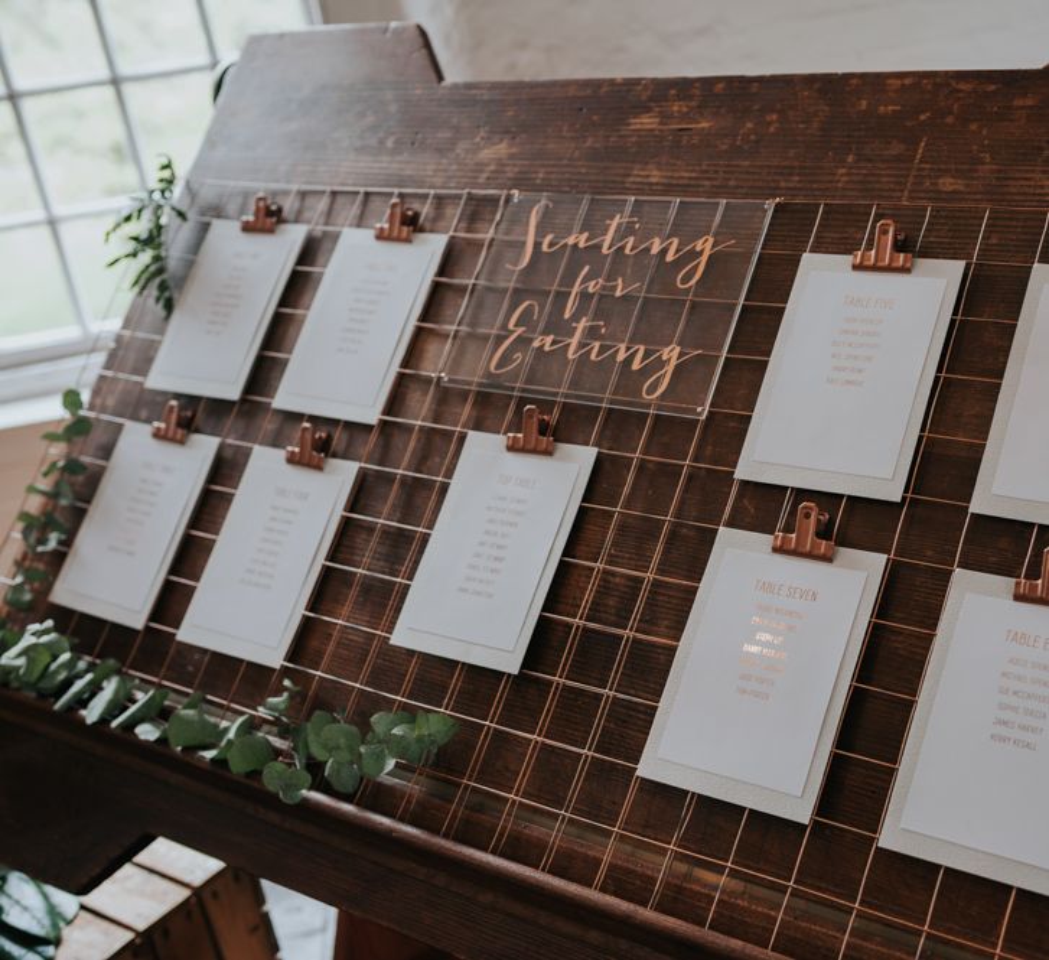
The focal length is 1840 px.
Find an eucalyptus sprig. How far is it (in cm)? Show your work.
Pixel: (150, 236)
Edges: (162, 156), (165, 315)
Apparent span = √((165 - 162)² + (315 - 156)²) = 159 px
Physical span ≈ 16.0 cm
Depth = focal length × physical span / apparent span = 1840 × 16.0 / 159 = 185.2 cm
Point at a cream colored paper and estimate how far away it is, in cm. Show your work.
Pixel: (134, 526)
Edges: (90, 612), (191, 433)
Apparent span = √((191 - 90)² + (612 - 433)²) = 206 px
Physical span ≈ 19.2 cm
Depth = focal length × physical span / apparent span = 1840 × 19.2 / 206 = 171.5 cm
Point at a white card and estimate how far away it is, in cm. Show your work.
Pixel: (762, 674)
Edges: (716, 796), (808, 559)
Apparent span = √((808 - 716)² + (796 - 559)²) = 254 px
Physical span ≈ 18.9 cm
Depth = focal length × physical span / apparent span = 1840 × 18.9 / 254 = 136.9 cm
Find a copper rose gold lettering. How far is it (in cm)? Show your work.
Pixel: (600, 286)
Edges: (488, 361), (730, 243)
Apparent span = √((730 - 488)² + (361 - 243)²) = 269 px
Physical span ≈ 22.7 cm
Depth = focal length × physical span / apparent span = 1840 × 22.7 / 269 = 155.3 cm
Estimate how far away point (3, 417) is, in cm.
253.8
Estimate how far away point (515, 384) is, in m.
1.554
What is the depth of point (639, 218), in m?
1.560
